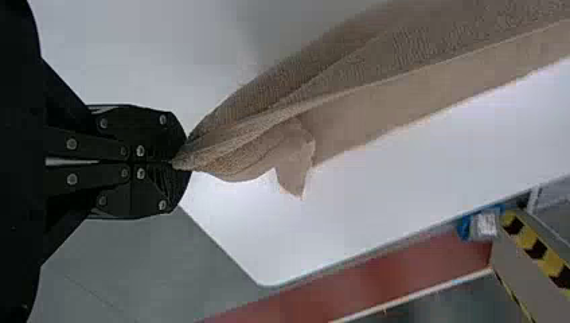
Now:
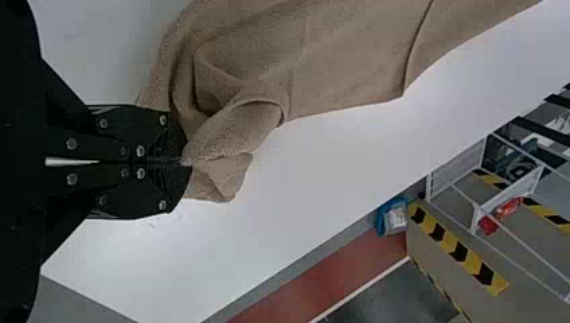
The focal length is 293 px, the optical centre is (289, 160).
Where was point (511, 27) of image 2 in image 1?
out of view
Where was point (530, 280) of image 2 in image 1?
out of view
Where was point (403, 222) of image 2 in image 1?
[493, 230]
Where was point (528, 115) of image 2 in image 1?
out of view
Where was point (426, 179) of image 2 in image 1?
[532, 187]
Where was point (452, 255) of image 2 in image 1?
[553, 279]
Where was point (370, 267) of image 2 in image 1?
[443, 270]
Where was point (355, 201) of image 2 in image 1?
[469, 191]
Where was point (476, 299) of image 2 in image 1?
out of view
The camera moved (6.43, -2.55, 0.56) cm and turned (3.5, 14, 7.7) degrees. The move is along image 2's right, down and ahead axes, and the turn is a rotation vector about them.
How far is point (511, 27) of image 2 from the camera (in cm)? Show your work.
In image 1: out of view, so can't triangulate
Depth by eye ≈ 49.7 cm
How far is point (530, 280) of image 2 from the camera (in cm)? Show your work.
In image 1: out of view, so can't triangulate
Depth by eye ≈ 174.7 cm
